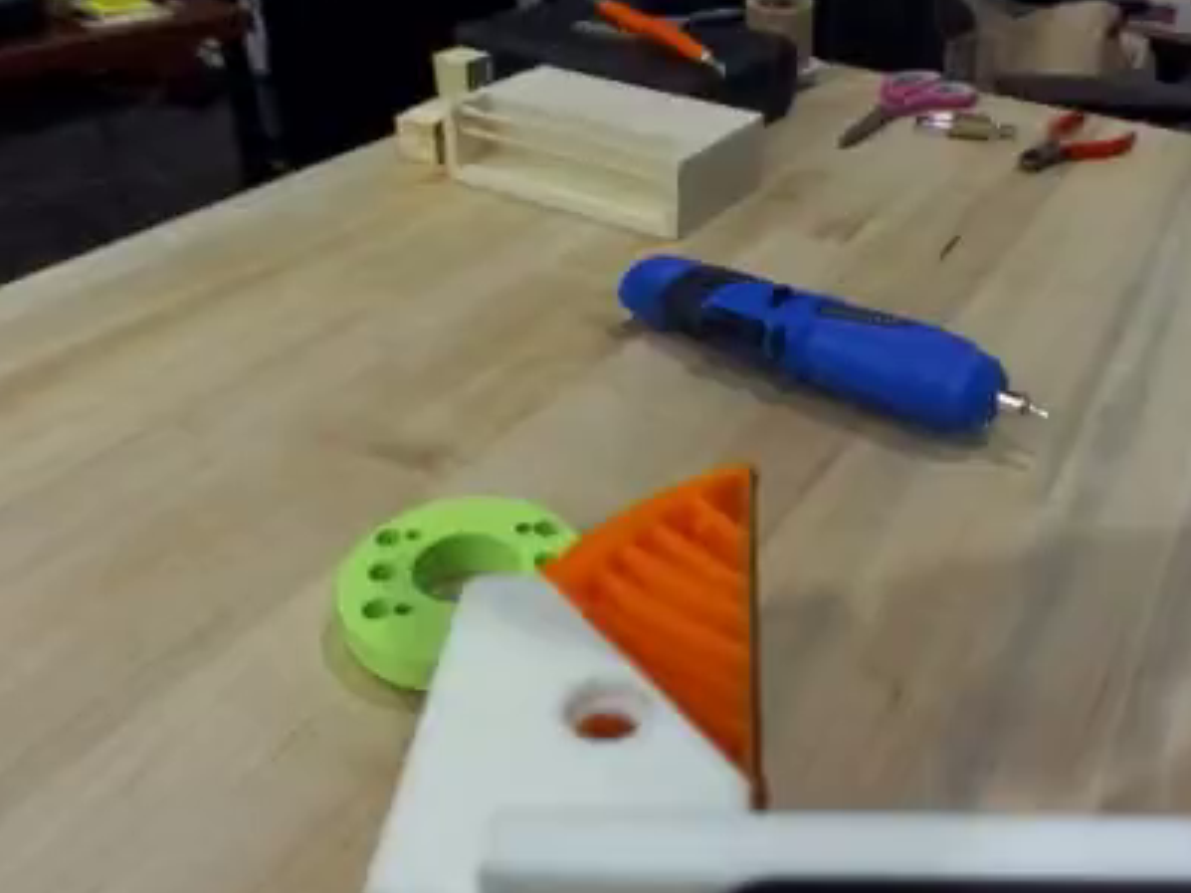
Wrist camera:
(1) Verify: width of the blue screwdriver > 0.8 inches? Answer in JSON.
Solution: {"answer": true}
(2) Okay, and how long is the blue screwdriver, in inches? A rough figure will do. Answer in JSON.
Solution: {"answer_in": 9}
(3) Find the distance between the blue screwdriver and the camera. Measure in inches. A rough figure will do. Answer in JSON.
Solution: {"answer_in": 20}
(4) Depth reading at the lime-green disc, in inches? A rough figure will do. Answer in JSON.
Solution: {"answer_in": 16}
